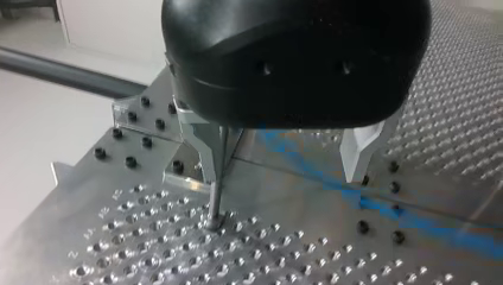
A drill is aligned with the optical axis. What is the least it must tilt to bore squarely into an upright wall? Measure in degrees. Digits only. 40
